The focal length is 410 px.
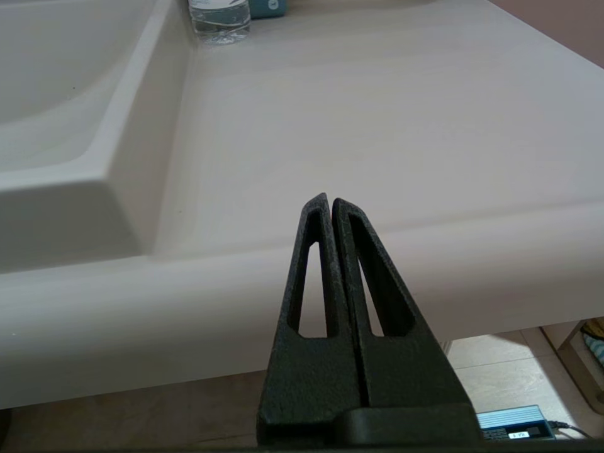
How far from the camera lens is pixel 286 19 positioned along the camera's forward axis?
472 millimetres

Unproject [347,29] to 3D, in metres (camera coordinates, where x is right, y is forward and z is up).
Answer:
(0.050, 0.439, 0.215)

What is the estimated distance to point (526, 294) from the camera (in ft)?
0.713

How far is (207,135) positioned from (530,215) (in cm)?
22.4

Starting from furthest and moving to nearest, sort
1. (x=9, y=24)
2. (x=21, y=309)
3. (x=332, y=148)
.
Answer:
(x=9, y=24) → (x=332, y=148) → (x=21, y=309)

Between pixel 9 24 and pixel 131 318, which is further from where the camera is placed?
pixel 9 24

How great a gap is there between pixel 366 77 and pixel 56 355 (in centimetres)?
31.1

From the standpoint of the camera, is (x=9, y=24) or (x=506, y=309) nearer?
(x=506, y=309)

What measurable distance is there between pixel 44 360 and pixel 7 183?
3.44 inches

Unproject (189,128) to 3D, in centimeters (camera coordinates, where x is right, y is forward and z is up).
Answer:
(-8.7, 31.5, 7.6)

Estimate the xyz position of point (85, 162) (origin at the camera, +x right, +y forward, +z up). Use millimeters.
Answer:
(-105, 196, 31)

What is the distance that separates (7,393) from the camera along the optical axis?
209 millimetres

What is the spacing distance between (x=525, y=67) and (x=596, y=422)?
2.982ft

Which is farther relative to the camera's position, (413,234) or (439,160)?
(439,160)

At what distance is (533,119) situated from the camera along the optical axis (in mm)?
295

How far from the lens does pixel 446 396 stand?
0.226 feet

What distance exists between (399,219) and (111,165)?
0.512 ft

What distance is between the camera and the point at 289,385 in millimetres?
71

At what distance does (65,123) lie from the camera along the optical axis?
0.414m

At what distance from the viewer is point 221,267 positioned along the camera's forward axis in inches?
8.07

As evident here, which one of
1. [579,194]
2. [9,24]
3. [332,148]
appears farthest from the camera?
[9,24]

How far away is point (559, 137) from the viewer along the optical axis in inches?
10.92

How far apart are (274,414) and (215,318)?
0.139 meters
